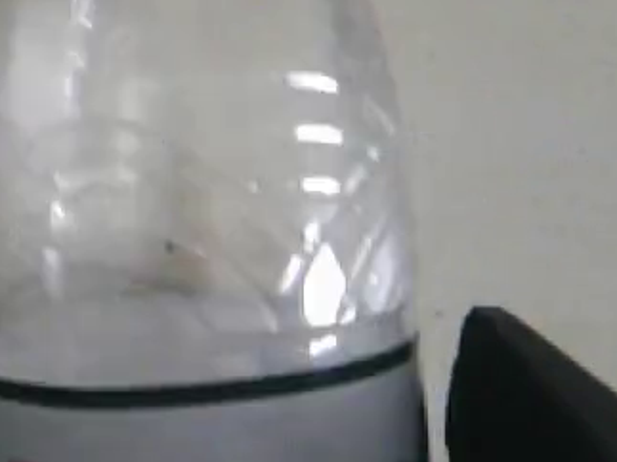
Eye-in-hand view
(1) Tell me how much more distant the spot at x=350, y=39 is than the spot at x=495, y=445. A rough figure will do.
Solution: 6 centimeters.
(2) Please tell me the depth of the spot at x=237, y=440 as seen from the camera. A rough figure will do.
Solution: 10 centimeters.
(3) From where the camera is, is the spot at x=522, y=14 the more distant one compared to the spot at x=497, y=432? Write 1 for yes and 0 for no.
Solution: 1
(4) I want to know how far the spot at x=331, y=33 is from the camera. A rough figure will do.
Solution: 16 centimeters.
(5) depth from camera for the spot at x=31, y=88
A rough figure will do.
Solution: 15 centimeters.
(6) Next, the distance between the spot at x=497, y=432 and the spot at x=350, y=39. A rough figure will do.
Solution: 8 centimeters.
